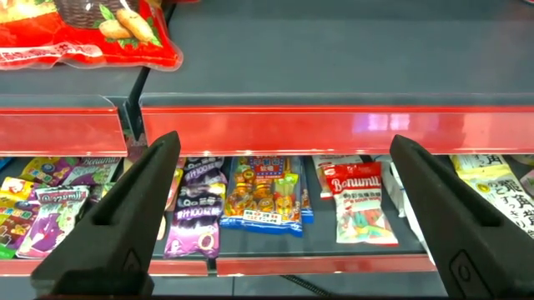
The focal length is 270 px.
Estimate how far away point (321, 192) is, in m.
0.587
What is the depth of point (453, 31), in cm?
26.5
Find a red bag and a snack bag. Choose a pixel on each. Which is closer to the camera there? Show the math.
Red bag: at (93, 33), depth: about 21.3 cm
Snack bag: at (353, 178), depth: about 58.6 cm
Compare the depths: 21.3 < 58.6
Closer to the camera: red bag
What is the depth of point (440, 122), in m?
0.211
